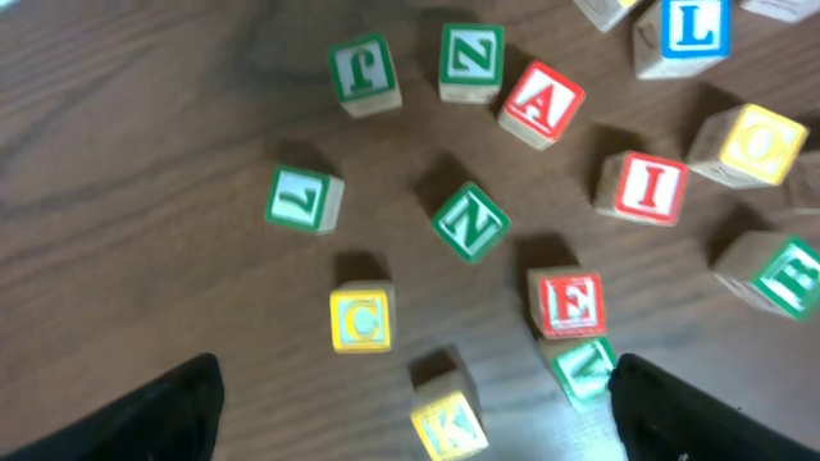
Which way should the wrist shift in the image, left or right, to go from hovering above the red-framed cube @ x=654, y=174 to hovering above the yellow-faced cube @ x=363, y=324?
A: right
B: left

B: left

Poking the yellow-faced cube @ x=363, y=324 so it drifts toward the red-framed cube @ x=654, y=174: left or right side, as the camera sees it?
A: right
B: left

B: left

